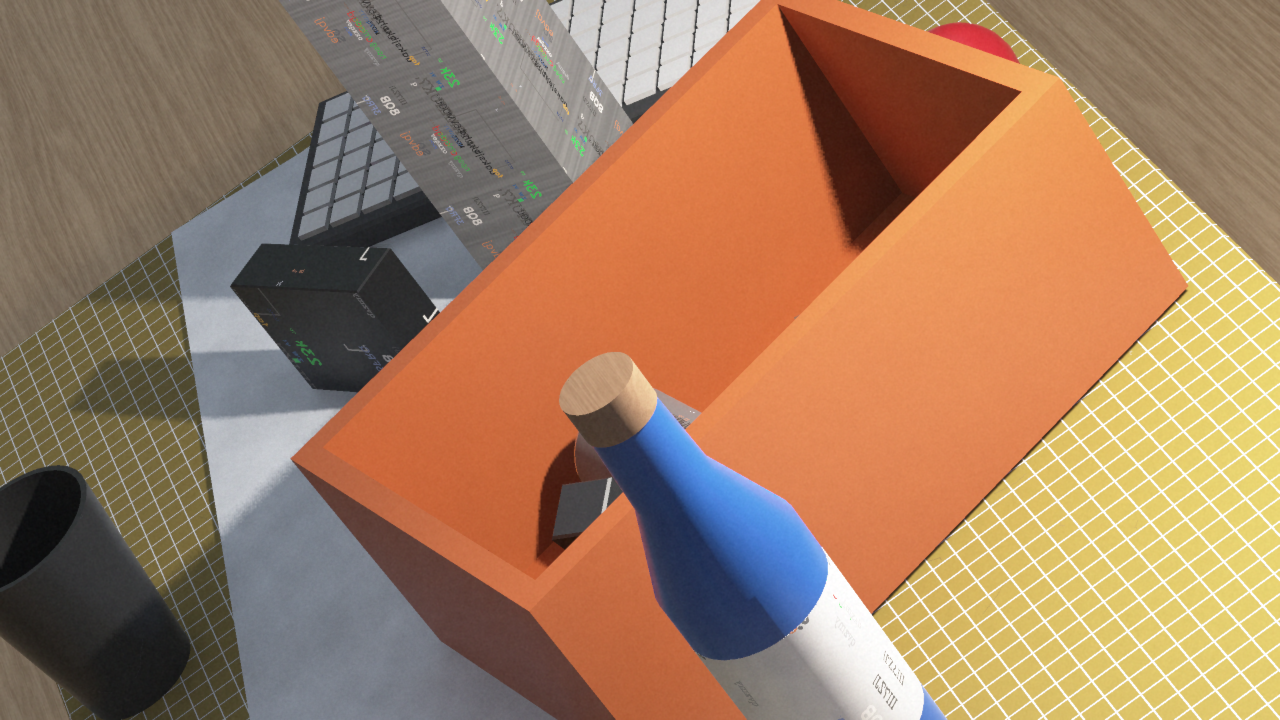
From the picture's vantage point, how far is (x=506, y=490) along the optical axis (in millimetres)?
1728

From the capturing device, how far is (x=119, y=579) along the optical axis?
1.800 metres

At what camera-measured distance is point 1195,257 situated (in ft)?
5.462

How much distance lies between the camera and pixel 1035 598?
5.140 ft

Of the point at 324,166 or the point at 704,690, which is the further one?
the point at 324,166

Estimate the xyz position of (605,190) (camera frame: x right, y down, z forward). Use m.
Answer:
(-0.015, -0.072, 1.713)

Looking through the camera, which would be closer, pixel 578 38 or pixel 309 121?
pixel 578 38

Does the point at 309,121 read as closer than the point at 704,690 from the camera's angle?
No

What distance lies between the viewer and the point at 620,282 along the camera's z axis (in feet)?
5.676

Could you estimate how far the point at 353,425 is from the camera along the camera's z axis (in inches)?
66.08

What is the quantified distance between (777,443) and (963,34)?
0.954 ft

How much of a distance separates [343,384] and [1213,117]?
1.073m

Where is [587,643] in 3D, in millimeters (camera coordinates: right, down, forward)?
(-20, 109, 1537)

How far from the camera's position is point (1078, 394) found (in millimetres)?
1634

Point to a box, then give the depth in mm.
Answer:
[334,309], 1865 mm

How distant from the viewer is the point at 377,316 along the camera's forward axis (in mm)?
1848

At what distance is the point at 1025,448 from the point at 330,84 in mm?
1974

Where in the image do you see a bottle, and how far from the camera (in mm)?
(739, 567), 1426 mm

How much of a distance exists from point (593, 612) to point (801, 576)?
0.123m
